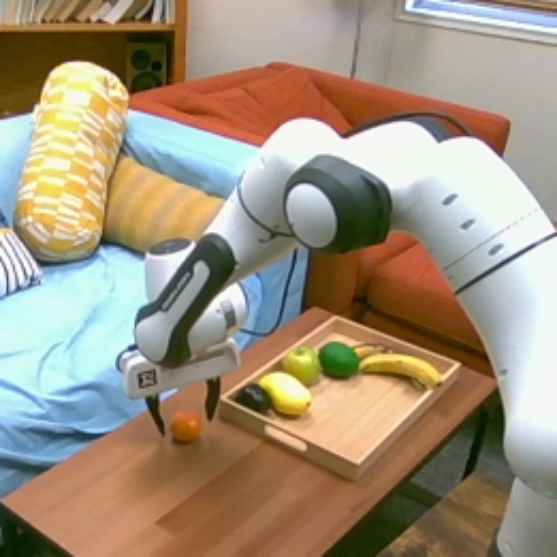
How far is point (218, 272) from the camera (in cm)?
106.1
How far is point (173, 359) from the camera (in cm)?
118.7
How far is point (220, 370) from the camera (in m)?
1.409
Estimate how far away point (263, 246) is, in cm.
103.9
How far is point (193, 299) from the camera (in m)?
1.109
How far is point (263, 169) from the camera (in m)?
0.991
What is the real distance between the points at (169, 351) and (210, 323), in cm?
7.4
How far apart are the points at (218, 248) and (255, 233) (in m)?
0.049
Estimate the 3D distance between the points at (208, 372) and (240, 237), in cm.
39.4
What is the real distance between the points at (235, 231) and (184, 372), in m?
0.386
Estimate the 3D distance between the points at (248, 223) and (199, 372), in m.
0.409
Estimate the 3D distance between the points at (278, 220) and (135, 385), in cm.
44.9
